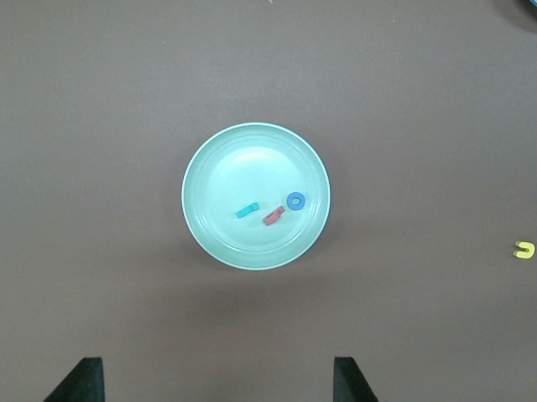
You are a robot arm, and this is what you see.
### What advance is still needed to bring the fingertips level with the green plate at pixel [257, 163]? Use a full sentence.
The forward distance from the fingertips along the approach axis to the green plate at pixel [257, 163] is 0.38 meters.

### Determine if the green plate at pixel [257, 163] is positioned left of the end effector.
No

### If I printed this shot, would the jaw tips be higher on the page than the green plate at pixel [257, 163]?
No.

